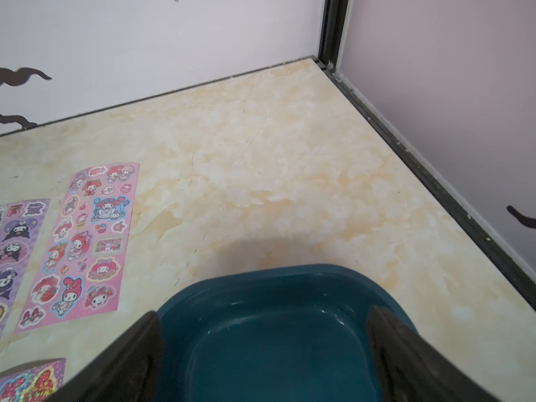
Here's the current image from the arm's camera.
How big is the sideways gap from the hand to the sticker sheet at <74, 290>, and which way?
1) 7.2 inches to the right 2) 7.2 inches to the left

2)

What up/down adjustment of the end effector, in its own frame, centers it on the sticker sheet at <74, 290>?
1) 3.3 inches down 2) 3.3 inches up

1)

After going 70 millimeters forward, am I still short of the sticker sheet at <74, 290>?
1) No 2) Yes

2)

